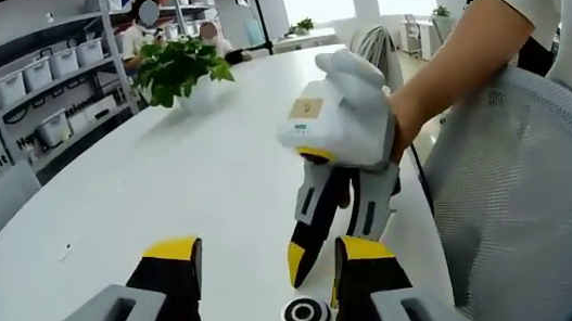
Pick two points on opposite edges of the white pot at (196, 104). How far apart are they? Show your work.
True size ≈ 12.8 cm
Edge pixels: (185, 112), (211, 88)
Size in the image = √((211 - 185)² + (112 - 88)²) = 35 px
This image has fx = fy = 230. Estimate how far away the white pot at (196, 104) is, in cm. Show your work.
Distance = focal length · true size / size in the image = 230 · 12.8 / 35 = 84.1 cm
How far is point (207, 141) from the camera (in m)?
0.556
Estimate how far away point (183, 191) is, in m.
0.382
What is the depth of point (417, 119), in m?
0.200
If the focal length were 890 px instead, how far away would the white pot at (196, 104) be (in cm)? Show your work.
Distance = focal length · true size / size in the image = 890 · 12.8 / 35 = 325.5 cm
